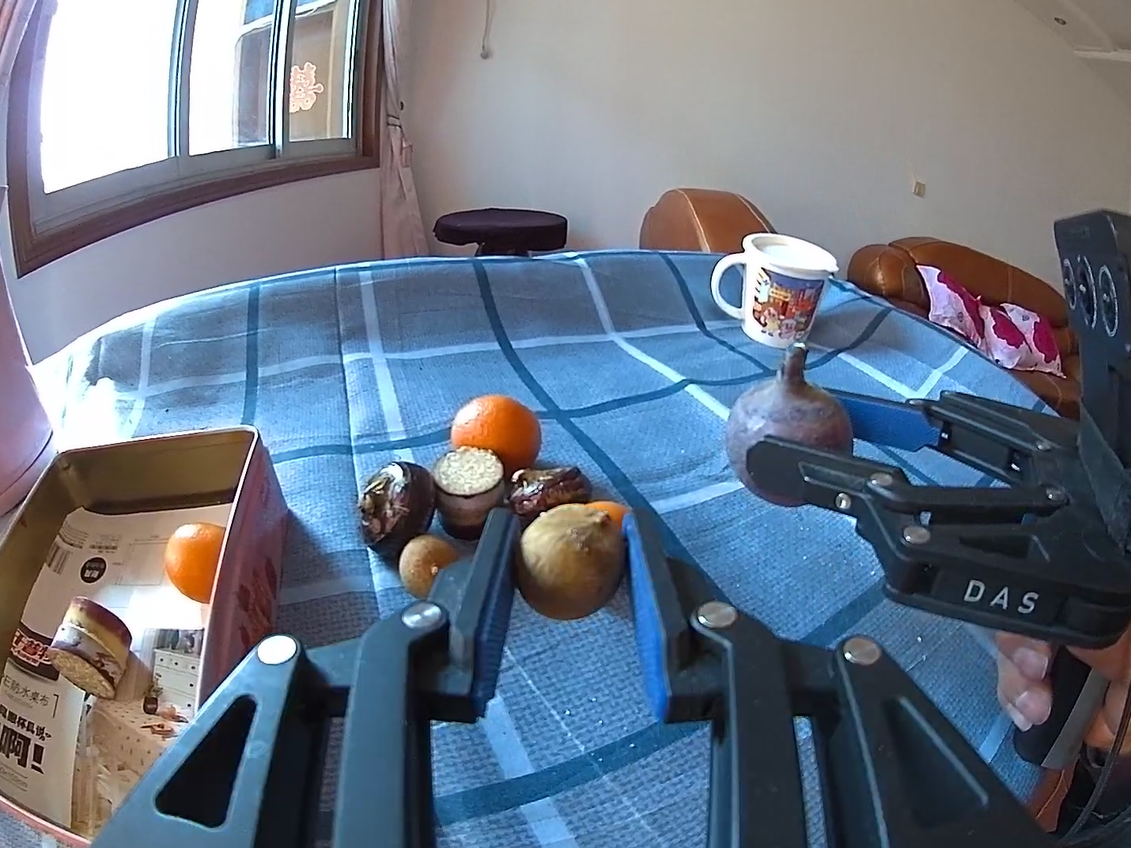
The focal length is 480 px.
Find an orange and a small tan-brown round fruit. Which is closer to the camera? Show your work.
Orange: pixel (502, 425), depth ≈ 23.6 cm
Small tan-brown round fruit: pixel (573, 558), depth ≈ 10.2 cm
Compare the depths: 10.2 < 23.6
Closer to the camera: small tan-brown round fruit
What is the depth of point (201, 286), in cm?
108.3
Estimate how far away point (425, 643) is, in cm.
7.1
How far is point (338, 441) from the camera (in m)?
0.27
